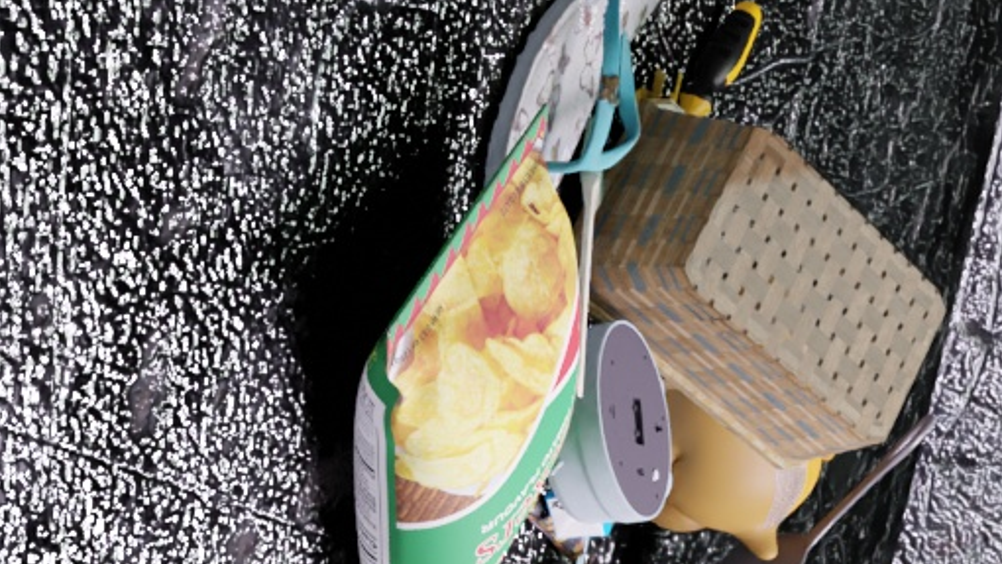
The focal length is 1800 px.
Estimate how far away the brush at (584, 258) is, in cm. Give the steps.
Edge pixels: (602, 106), (576, 394)
Real span parallel to the image plane: about 16.8 cm
Span in pixels = sqrt((602 - 576)^2 + (394 - 106)^2) = 289 px
Depth = focal length * real span / span in pixels = 1800 * 16.8 / 289 = 104.6 cm
